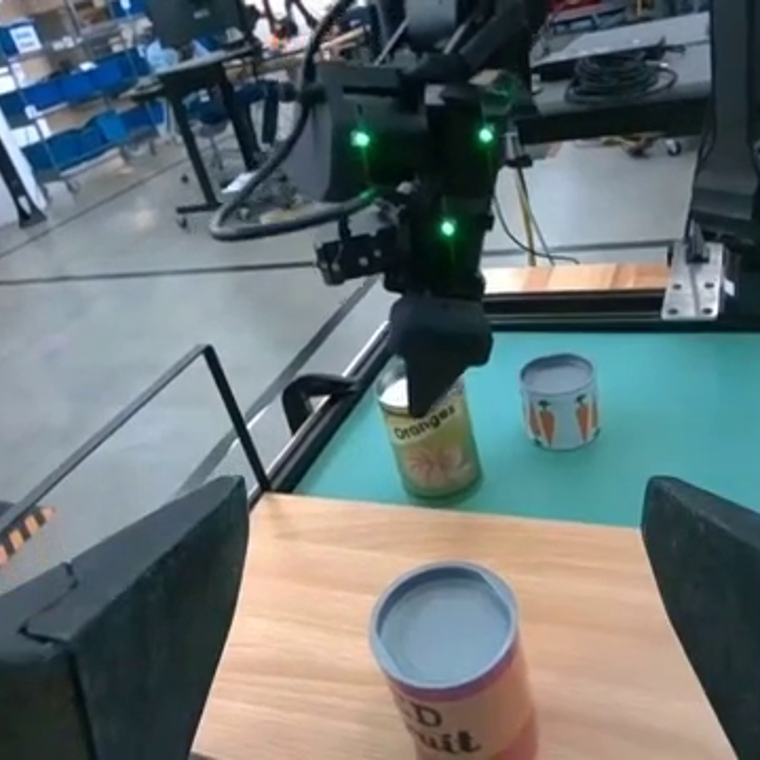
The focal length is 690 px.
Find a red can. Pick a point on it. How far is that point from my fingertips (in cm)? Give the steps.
Where the fingertips would meet: at (449, 506), depth ≈ 11.0 cm
Red can: at (442, 655), depth ≈ 29.0 cm
Forward = object depth − fingertip depth = 29.0 − 11.0 = 18.0 cm
Right of the fingertips ≈ 1.4 cm
Down from the fingertips ≈ 9.5 cm
Total distance = √(forward² + right² + down²) = √(18.0² + 1.4² + 9.5²) = 20.4 cm
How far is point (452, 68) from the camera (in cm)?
37.9
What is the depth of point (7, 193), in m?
5.338
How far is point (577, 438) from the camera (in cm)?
56.2
